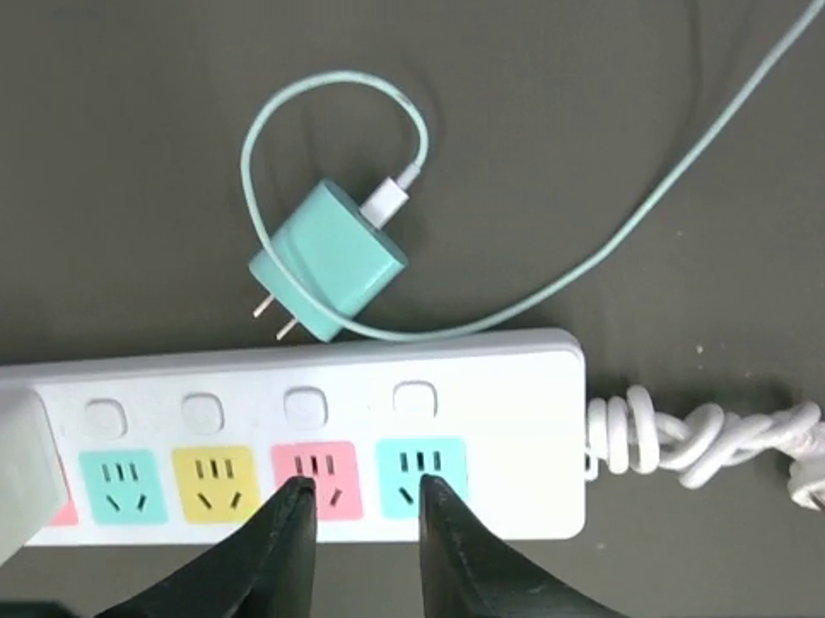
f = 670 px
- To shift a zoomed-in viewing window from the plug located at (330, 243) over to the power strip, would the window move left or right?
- left
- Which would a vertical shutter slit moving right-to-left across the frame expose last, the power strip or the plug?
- the power strip
